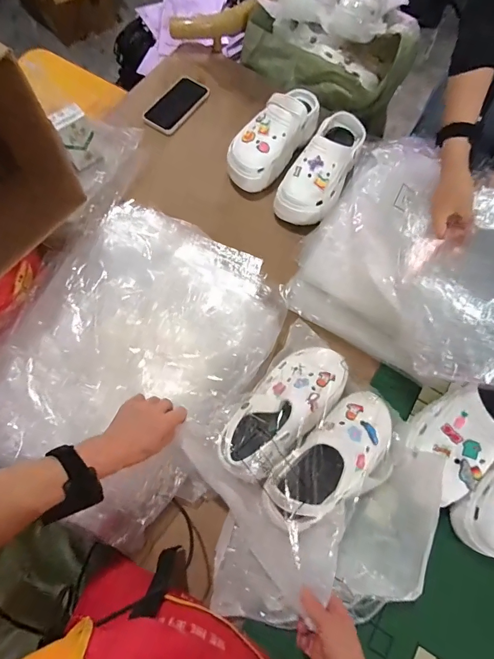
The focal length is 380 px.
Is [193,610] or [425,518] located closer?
[193,610]

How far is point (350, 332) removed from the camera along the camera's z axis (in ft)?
2.12

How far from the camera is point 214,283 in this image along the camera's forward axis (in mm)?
605

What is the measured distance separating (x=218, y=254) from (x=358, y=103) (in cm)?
50.4

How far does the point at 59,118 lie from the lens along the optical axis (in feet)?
2.29

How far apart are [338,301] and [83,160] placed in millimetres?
594

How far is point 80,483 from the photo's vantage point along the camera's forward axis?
44.3 cm

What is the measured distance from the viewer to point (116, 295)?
1.858 ft

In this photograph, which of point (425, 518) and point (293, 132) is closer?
point (425, 518)

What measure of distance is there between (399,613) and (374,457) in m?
0.24

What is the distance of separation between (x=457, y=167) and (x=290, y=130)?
312mm

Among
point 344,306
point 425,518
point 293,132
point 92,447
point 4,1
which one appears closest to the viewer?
point 92,447

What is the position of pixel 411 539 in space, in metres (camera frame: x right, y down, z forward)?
(0.231, 0.294, 0.526)

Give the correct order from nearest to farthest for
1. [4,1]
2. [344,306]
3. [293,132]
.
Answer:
[344,306] < [293,132] < [4,1]

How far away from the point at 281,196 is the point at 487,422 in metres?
0.52

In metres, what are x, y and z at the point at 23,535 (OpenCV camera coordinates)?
(-0.392, 0.362, 0.659)

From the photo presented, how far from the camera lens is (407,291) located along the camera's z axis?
0.63 m

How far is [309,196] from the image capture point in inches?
28.16

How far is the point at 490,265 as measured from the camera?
65.3 cm

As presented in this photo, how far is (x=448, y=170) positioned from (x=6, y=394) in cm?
79.6

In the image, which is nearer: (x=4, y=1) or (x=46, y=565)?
(x=46, y=565)

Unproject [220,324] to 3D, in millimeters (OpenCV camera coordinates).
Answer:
(-43, -9, 594)

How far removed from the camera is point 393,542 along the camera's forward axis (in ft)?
1.77
